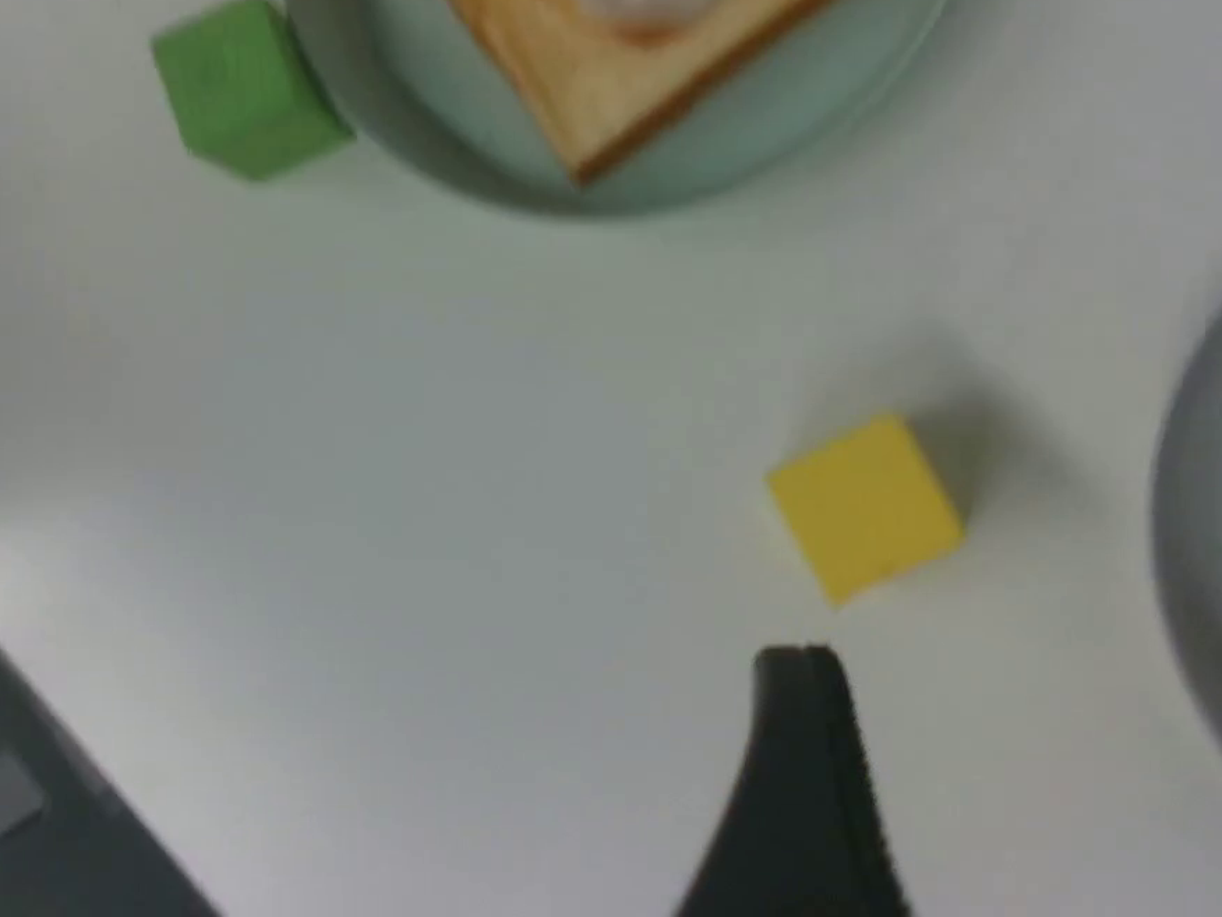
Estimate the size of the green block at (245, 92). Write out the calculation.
Real size ≈ 4.5 cm
Edges: (208, 14), (283, 171)
Size in pixels = √((283 - 208)² + (171 - 14)²) = 174 px
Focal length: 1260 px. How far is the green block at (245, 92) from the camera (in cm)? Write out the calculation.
Depth = focal length × real size / size in pixels = 1260 × 4.5 / 174 = 32.6 cm
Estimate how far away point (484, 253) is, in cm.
35.1
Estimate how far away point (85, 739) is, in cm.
36.9
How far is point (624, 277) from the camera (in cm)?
34.0
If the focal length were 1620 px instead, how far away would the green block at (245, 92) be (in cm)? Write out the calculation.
Depth = focal length × real size / size in pixels = 1620 × 4.5 / 174 = 41.9 cm
